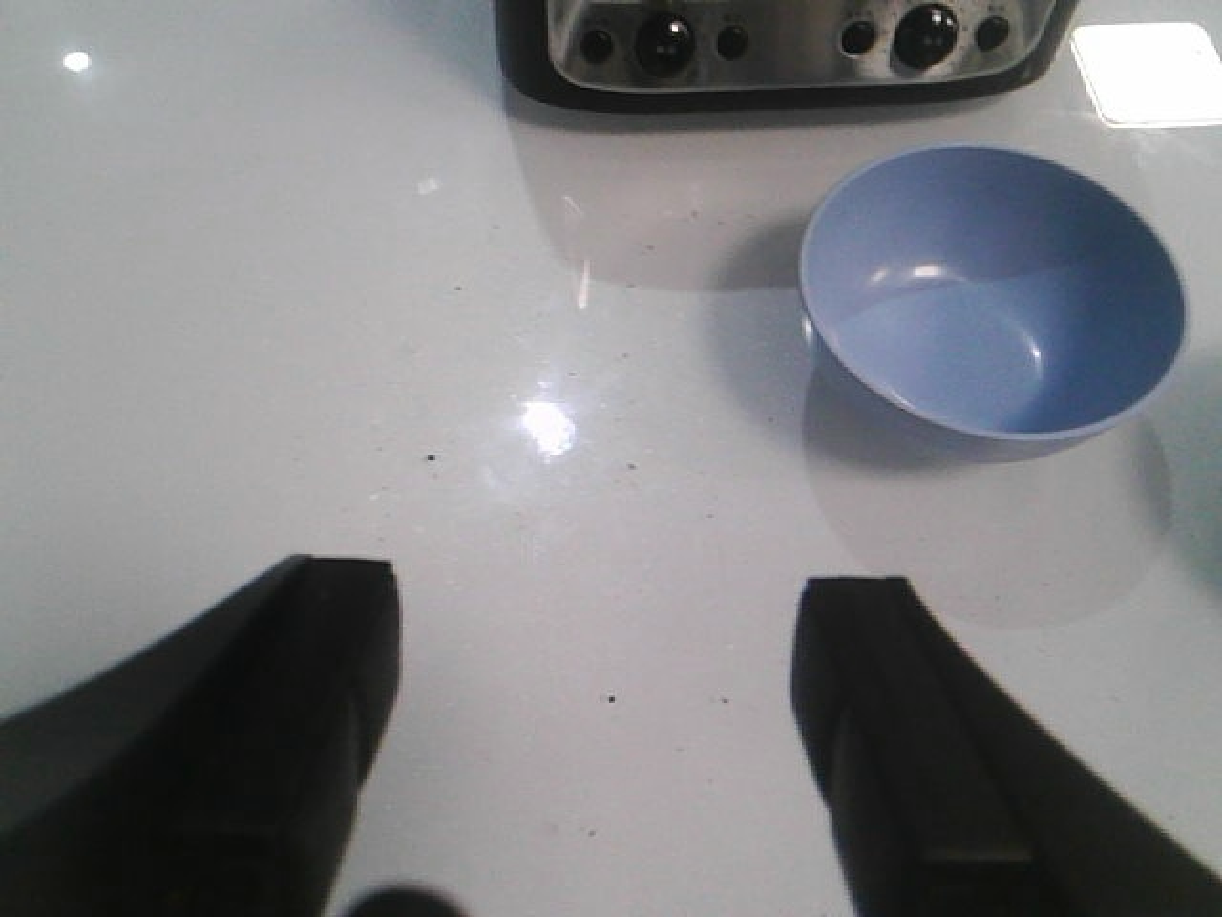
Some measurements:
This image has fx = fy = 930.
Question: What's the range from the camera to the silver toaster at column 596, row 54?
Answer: Its depth is about 0.421 m.

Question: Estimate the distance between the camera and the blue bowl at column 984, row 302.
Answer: I'd say 0.390 m.

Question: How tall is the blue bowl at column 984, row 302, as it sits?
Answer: Its top is 0.057 m up.

